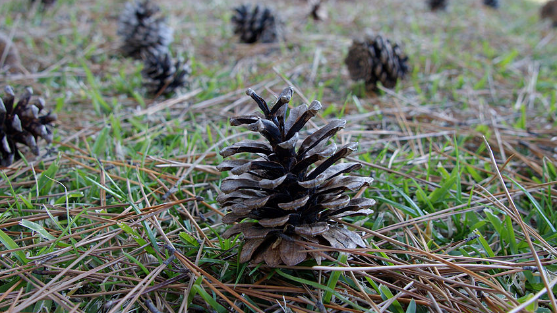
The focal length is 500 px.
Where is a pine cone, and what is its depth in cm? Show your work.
Position in the image: (290, 188)
Endpoints: (280, 93), (299, 261)
Size in the image = sqrt((299 - 280)**2 + (261 - 93)**2) = 169 px
True size ~ 6.3 cm
Depth = focal length * true size / size in the image = 500 * 6.3 / 169 = 18.6 cm
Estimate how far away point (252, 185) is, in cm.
17.8
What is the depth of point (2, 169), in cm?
24.2
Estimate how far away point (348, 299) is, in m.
0.179
